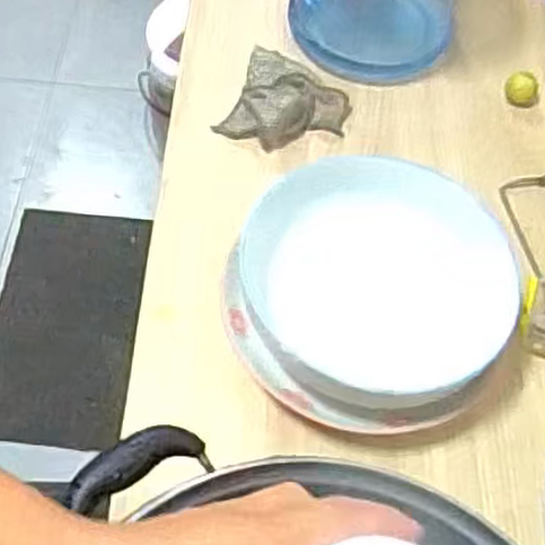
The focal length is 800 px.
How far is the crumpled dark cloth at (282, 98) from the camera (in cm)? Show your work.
Edge pixels: (243, 86), (342, 135)
True span ≈ 9.7 cm
Span in the image = √((342 - 243)² + (135 - 86)²) = 110 px
Distance = focal length × true span / span in the image = 800 × 9.7 / 110 = 70.5 cm
